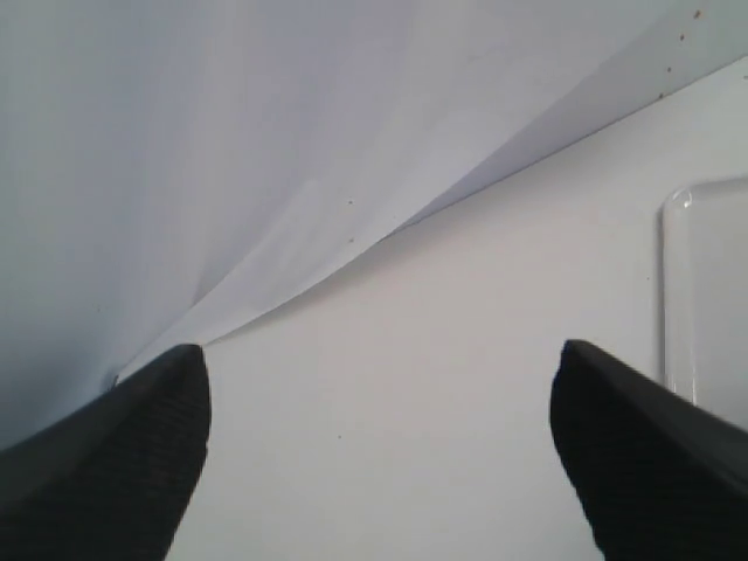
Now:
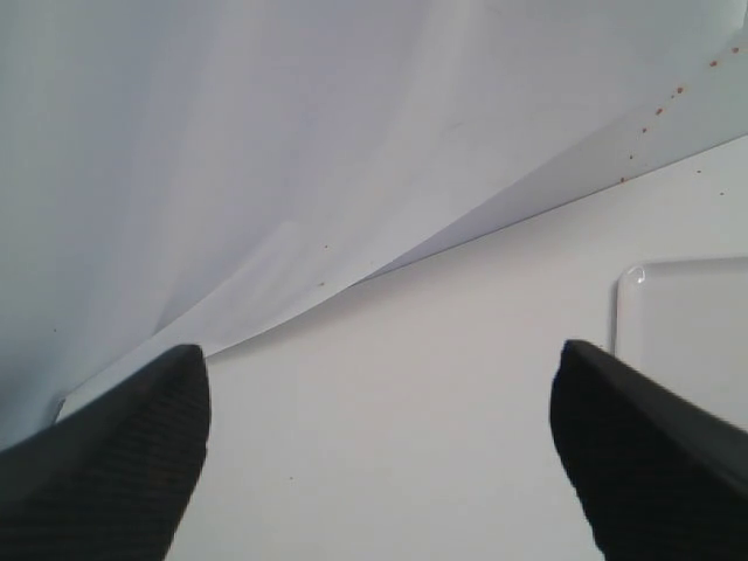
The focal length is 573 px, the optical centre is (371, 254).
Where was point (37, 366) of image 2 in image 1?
[88, 345]
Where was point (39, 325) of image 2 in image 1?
[83, 307]
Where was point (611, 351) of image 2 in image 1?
[659, 282]
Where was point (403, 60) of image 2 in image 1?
out of view
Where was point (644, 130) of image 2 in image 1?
[682, 37]
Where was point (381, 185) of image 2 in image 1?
[400, 132]
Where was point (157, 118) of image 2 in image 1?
[162, 89]
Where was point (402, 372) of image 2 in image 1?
[440, 322]
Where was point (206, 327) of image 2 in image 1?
[241, 296]
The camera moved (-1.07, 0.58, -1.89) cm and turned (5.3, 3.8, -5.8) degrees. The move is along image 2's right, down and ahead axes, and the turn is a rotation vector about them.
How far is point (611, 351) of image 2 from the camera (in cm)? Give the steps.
In image 1: (659, 282)
Lens distortion: small
Corrected for the turn = (659, 282) rotated by (-5.3, -3.8, 5.8) degrees = (609, 360)
Parallax in y = 360 - 351 = 9 px, too small to triangulate
Estimated depth ~ 51.8 cm
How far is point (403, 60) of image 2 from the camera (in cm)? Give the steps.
In image 1: out of view, so can't triangulate
Estimated depth ~ 53.2 cm
